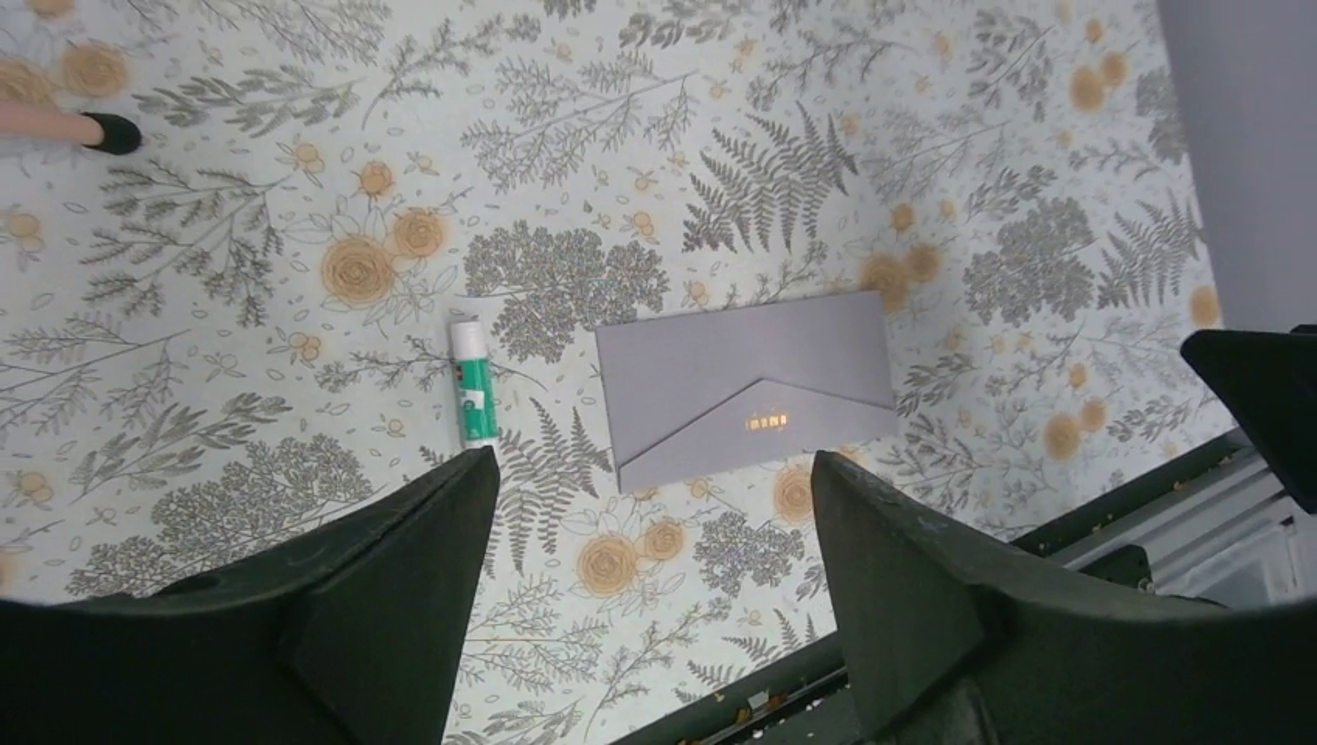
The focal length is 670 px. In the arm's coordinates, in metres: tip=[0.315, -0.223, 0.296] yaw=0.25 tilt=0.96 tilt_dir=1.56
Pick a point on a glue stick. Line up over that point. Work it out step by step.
Glue stick: at (472, 402)
Where the gripper would land: (502, 426)
Gap right in the image ≈ -0.019 m
Gap up in the image ≈ 0.014 m
Image right, in the arm's axes = (cos(yaw), sin(yaw)) = (cos(0.25), sin(0.25)) = (0.969, 0.247)
Image up, in the arm's axes = (-sin(yaw), cos(yaw)) = (-0.247, 0.969)
Move = gap right × image right + gap up × image up = -0.019 × (0.969, 0.247) + 0.014 × (-0.247, 0.969) = (-0.022, 0.009) m
Target = tip + move = (0.315, -0.223) + (-0.022, 0.009) = (0.293, -0.214) m
Distance to move = √((-0.022)² + 0.009²) = 0.024 m
Lined up before moving (within 0.02 m)? 0.024 ≥ 0.02, so no
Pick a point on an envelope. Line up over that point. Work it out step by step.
Envelope: at (746, 381)
Where the gripper would land: (502, 426)
Gap right in the image ≈ 0.166 m
Gap up in the image ≈ 0.030 m
Image right, in the arm's axes = (cos(yaw), sin(yaw)) = (cos(0.25), sin(0.25)) = (0.969, 0.247)
Image up, in the arm's axes = (-sin(yaw), cos(yaw)) = (-0.247, 0.969)
Move = gap right × image right + gap up × image up = 0.166 × (0.969, 0.247) + 0.030 × (-0.247, 0.969) = (0.153, 0.070) m
Target = tip + move = (0.315, -0.223) + (0.153, 0.070) = (0.468, -0.153) m
Distance to move = √(0.153² + 0.070²) = 0.168 m
Lined up before moving (within 0.02 m)? 0.168 ≥ 0.02, so no
